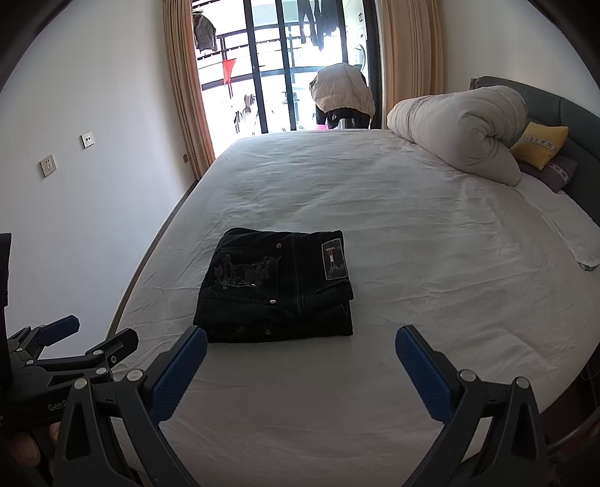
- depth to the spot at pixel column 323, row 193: 73.8 cm
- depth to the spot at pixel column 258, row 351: 35.3 cm
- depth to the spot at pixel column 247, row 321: 36.5 cm
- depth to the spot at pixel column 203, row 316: 37.4 cm
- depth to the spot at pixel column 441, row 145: 89.3 cm
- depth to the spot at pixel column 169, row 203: 196.5 cm
